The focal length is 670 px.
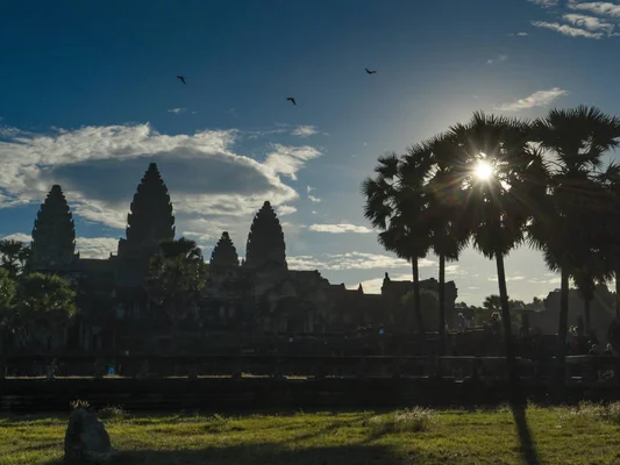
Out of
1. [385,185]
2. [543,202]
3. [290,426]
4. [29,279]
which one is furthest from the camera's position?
[29,279]

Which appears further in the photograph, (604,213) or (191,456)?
(604,213)

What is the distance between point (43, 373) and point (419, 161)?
21689 millimetres

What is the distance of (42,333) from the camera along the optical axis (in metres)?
65.2

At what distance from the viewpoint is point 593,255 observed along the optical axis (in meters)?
25.3

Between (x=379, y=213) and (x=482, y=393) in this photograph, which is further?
(x=379, y=213)

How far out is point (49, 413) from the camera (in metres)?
22.6

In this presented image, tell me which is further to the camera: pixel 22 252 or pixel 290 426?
pixel 22 252

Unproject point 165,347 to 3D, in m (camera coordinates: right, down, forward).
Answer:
(-14.25, 11.32, 66.58)

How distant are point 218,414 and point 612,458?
43.4ft

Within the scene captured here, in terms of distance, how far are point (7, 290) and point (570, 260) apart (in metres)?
45.6

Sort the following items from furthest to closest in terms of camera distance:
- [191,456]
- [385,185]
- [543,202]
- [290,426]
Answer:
[385,185] > [543,202] > [290,426] > [191,456]

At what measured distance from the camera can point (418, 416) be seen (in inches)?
610

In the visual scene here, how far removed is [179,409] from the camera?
2340 centimetres

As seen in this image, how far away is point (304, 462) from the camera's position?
11.1 metres

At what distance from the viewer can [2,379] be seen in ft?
78.7

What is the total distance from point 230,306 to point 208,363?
49.6 meters

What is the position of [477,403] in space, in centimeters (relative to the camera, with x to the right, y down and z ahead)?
(595, 609, 2383)

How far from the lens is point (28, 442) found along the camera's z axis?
14112 mm

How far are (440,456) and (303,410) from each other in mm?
11457

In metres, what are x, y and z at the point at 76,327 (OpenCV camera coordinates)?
(-23.57, 9.56, 68.04)

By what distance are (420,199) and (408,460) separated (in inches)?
774

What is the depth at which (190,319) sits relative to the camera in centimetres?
7313
